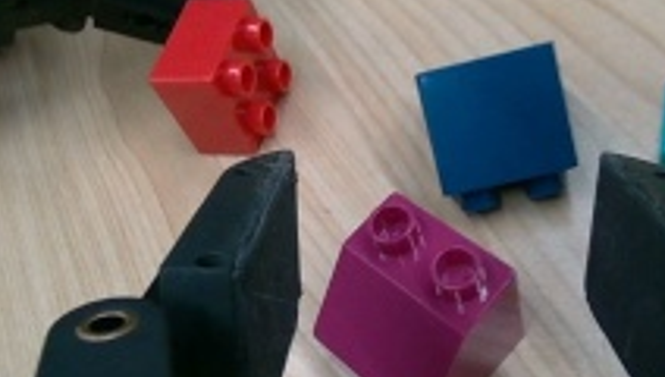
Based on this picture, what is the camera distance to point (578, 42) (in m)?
0.186

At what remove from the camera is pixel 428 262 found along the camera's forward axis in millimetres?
129

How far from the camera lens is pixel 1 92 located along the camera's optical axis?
0.814 ft

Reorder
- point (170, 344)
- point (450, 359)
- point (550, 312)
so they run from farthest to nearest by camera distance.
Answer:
point (550, 312), point (450, 359), point (170, 344)

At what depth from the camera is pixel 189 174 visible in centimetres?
20.0

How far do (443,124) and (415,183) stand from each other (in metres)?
0.027

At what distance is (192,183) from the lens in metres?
0.197

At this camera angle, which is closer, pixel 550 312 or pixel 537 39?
pixel 550 312

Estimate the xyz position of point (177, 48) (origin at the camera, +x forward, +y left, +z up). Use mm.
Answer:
(183, 40, 37)

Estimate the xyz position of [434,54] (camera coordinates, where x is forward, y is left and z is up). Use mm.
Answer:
(199, -30, 39)

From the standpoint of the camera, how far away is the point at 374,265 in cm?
13.1

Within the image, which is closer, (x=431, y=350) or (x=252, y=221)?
(x=252, y=221)

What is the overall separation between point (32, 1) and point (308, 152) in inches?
3.20

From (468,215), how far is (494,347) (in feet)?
0.133

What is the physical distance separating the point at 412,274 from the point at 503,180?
38 mm

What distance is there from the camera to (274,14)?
23.0 centimetres

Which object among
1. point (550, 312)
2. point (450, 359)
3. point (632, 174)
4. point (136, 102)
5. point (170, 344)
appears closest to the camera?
point (170, 344)

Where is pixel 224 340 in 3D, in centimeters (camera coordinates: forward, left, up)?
(7.5, 1.2, -1.7)

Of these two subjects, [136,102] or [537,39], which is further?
[136,102]

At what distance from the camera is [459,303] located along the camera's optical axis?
0.122 metres

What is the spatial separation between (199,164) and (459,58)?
0.081 meters

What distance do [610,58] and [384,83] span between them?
0.208 ft

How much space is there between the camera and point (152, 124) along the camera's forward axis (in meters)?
0.217
